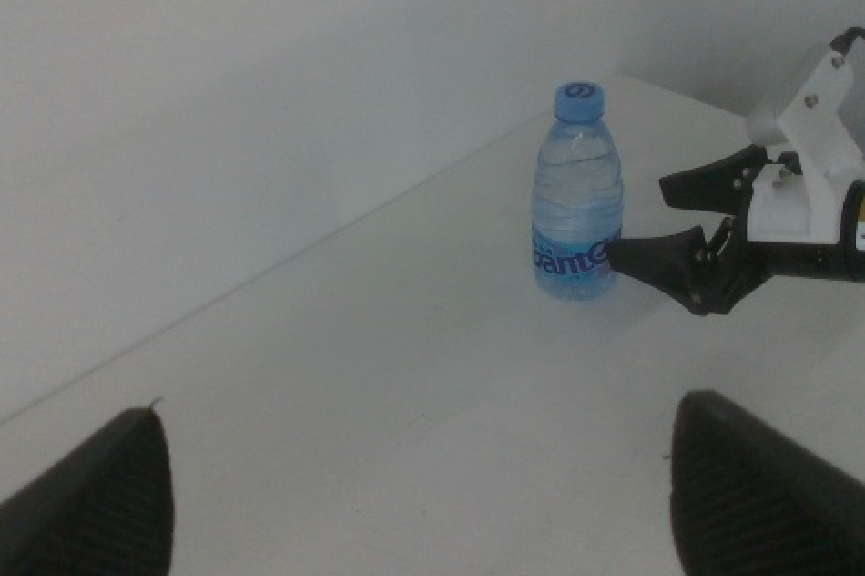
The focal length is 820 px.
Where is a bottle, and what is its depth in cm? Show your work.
Pixel: (580, 166)
Endpoints: (534, 191), (621, 191)
Size in pixels = 621 - 534 = 87 px
Real size ≈ 5.9 cm
Depth = focal length * real size / size in pixels = 820 * 5.9 / 87 = 55.6 cm
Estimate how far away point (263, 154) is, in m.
0.639
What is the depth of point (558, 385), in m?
0.559
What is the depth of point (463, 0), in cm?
69.2
